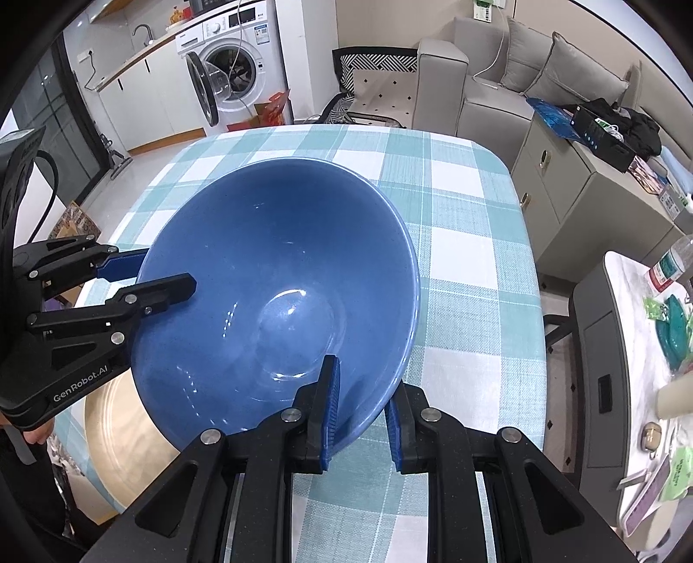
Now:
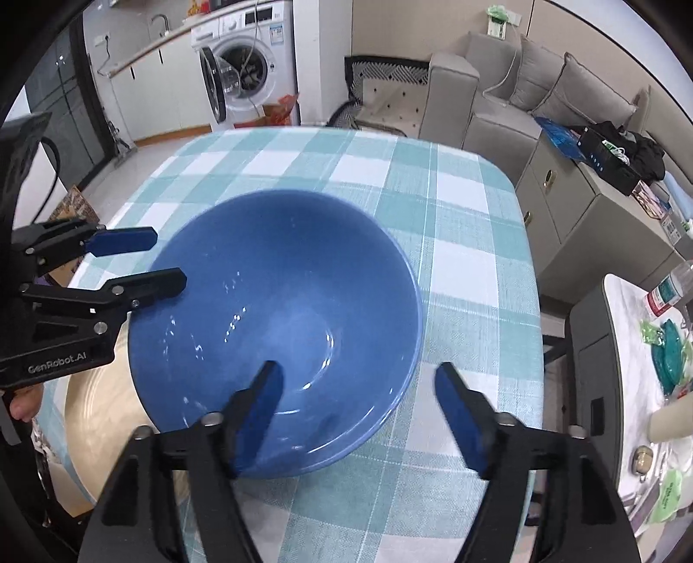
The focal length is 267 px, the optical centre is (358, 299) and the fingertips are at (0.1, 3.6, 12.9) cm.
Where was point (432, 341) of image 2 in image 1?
[434, 326]
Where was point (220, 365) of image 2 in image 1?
[232, 368]
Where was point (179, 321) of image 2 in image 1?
[190, 326]
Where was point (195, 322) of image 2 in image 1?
[205, 325]
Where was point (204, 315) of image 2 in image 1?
[213, 317]
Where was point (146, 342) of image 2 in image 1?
[158, 351]
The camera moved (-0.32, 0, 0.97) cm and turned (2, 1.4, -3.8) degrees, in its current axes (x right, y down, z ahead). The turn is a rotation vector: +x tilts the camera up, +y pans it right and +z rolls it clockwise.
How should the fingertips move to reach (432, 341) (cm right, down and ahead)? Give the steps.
In image 1: (434, 326)
Lens distortion: small
With the camera's turn undone = (434, 326) rotated by (-2, -1.4, 3.8) degrees = (425, 340)
Shift in x = 425 - 432 = -7 px, too small to triangulate
Depth by eye ≈ 21.9 cm
Right of the camera ≈ 6.3 cm
Down from the camera ≈ 3.6 cm
From the fingertips = (right, down, depth) - fingertips = (6.3, 3.6, 21.9) - (0.1, 3.6, 12.9) = (6.2, 0.0, 9.0) cm
Would the fingertips close on that exact spot? no
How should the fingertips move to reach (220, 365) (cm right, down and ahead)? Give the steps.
In image 1: (232, 368)
Lens distortion: too large to triangulate
Depth by eye ≈ 16.0 cm
Right of the camera ≈ -9.4 cm
Down from the camera ≈ 4.5 cm
From the fingertips = (right, down, depth) - fingertips = (-9.4, 4.5, 16.0) - (0.1, 3.6, 12.9) = (-9.5, 0.9, 3.1) cm
Would the fingertips close on that exact spot? no
